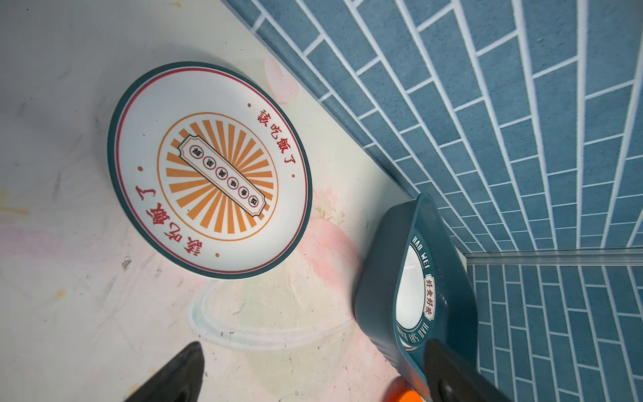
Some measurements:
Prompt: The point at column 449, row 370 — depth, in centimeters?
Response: ~7.5 centimeters

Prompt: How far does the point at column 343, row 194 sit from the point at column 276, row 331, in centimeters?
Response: ~19.6 centimeters

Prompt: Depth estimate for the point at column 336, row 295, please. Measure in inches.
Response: ~12.0 inches

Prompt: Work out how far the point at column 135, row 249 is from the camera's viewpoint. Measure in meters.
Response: ~0.165 meters

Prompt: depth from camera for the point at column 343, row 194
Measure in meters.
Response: ~0.341 meters

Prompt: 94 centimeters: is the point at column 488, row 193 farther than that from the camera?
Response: no

